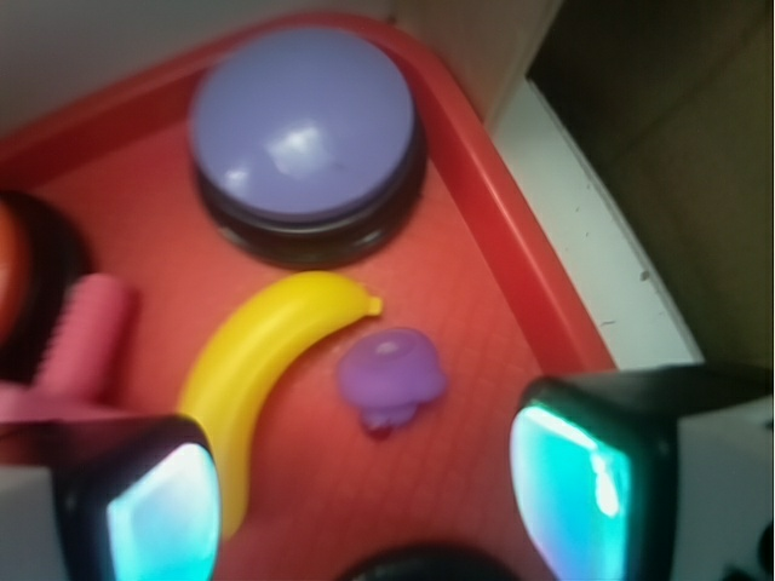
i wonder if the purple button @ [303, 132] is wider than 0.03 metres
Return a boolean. true
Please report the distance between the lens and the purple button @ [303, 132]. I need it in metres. 0.122 metres
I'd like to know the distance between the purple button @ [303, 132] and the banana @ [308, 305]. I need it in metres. 0.053 metres
